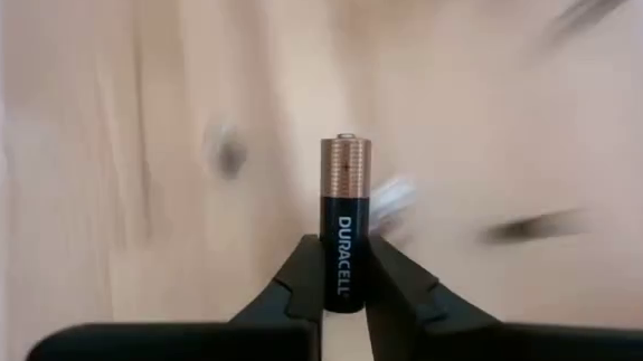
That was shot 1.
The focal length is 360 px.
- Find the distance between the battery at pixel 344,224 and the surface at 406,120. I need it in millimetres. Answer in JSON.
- {"estimate_mm": 120}
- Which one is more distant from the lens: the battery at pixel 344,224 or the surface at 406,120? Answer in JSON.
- {"estimate": "surface at 406,120"}
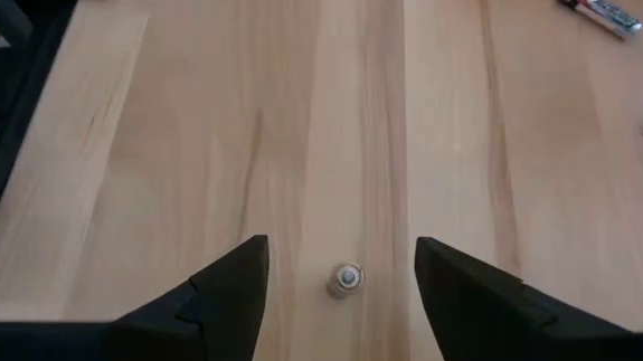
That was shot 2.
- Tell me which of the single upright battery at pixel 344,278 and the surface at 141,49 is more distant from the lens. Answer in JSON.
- {"estimate": "surface at 141,49"}
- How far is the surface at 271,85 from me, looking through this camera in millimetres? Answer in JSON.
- {"estimate_mm": 181}
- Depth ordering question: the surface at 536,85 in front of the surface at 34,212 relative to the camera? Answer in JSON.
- {"estimate": false}
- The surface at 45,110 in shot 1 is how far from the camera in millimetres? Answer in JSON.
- {"estimate_mm": 181}
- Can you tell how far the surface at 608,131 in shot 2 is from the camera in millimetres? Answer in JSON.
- {"estimate_mm": 175}
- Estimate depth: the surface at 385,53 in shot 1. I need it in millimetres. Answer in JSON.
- {"estimate_mm": 206}
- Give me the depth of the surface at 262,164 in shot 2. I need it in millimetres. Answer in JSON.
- {"estimate_mm": 166}
